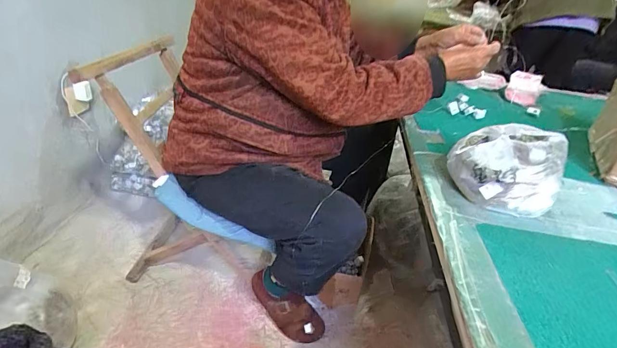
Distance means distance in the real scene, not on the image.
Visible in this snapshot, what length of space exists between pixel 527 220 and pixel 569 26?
4.895 ft

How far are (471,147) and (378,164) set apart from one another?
0.490 m

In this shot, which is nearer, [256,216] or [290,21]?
[290,21]

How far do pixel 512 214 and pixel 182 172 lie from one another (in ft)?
2.034

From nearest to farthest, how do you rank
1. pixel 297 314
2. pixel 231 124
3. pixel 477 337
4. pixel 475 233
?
pixel 477 337, pixel 475 233, pixel 231 124, pixel 297 314

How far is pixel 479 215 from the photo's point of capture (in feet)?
1.787

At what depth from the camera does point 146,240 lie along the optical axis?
1.256 metres

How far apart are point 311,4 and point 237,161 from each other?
1.108 ft

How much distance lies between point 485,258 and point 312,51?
39.5cm

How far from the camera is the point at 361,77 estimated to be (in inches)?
25.34

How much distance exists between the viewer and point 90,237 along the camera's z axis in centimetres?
120.4

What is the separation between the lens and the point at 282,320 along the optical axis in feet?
3.197

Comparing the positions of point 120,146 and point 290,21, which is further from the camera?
point 120,146

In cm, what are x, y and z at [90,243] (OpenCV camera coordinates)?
(-68.7, 21.9, 118.8)

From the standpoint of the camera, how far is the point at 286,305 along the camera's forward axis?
0.960m

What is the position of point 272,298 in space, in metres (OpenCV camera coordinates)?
(-0.093, 0.322, 0.981)

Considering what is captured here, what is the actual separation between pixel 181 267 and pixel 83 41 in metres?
0.734

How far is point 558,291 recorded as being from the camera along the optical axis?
17.03 inches

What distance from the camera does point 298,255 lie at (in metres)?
0.713

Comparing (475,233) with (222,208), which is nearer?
(475,233)

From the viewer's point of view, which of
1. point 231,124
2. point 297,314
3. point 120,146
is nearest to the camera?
point 231,124

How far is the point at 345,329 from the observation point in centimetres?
101.1

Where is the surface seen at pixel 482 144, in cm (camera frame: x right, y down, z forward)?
(27.1, -4.6, 59.1)
